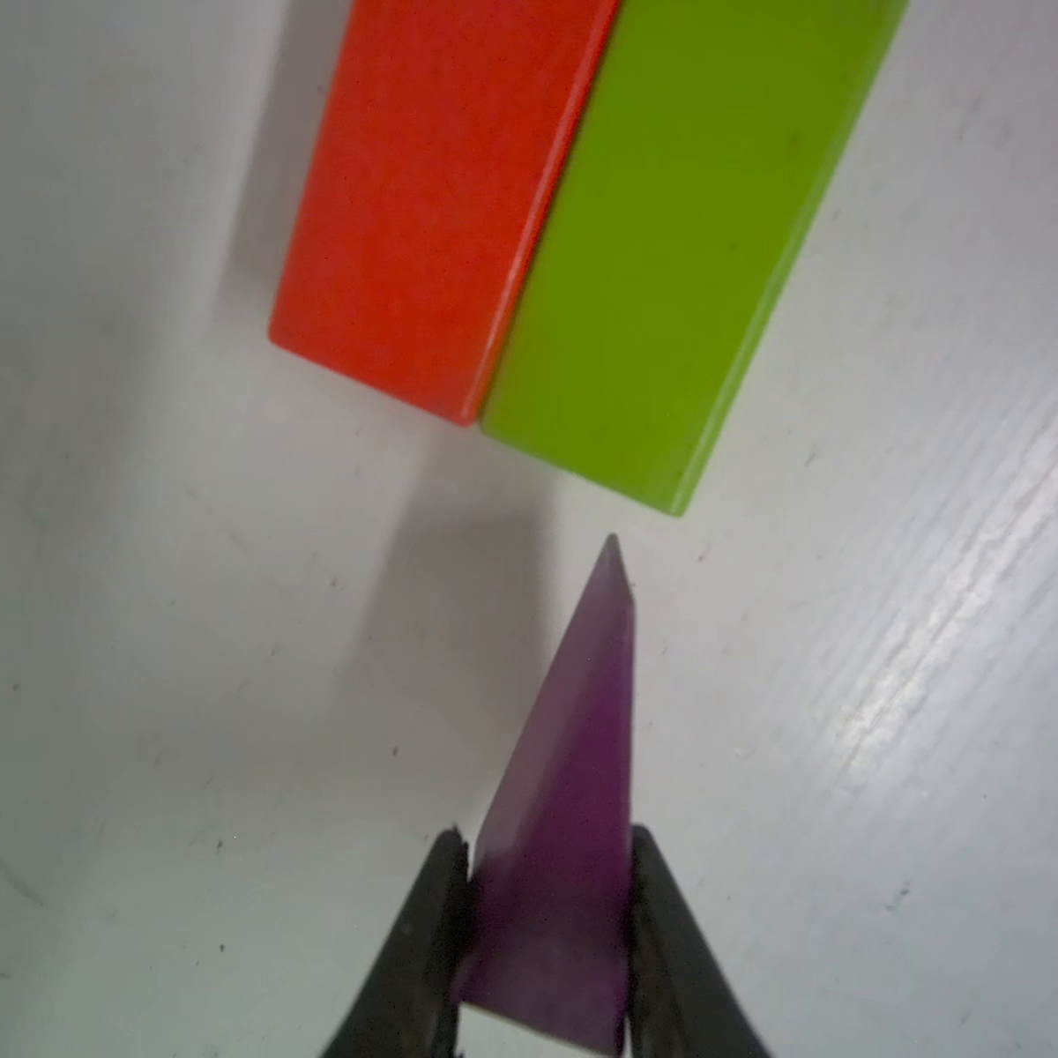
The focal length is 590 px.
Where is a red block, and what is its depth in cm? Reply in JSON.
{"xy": [433, 201], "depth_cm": 7.2}
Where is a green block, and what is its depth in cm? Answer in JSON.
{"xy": [681, 246], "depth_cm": 7.0}
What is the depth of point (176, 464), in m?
0.112
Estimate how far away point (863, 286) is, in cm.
9.5
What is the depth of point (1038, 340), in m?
0.095
